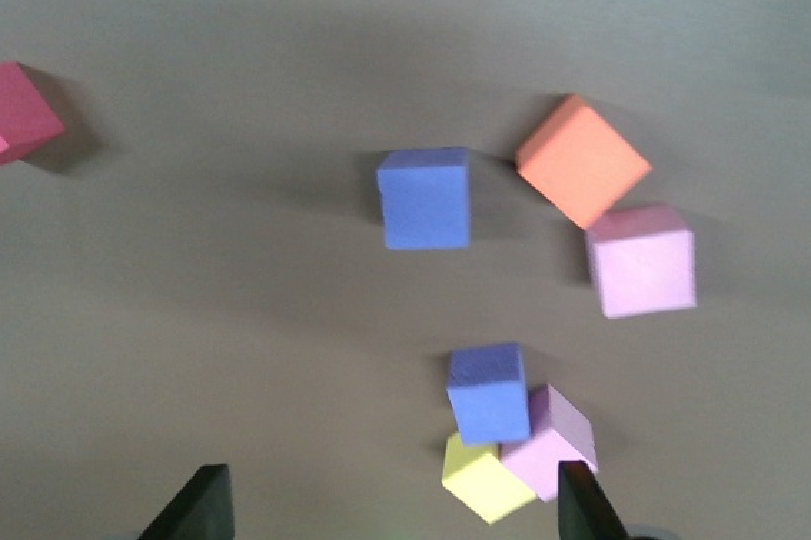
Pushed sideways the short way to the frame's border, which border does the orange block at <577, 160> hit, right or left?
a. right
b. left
a. right
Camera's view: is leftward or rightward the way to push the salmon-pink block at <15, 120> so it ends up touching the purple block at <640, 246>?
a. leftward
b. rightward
b. rightward
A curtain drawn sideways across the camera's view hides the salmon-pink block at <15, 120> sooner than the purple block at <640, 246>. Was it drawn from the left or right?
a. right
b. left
b. left
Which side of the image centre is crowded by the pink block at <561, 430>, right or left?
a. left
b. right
b. right
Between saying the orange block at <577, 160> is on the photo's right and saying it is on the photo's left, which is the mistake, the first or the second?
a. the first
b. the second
b. the second
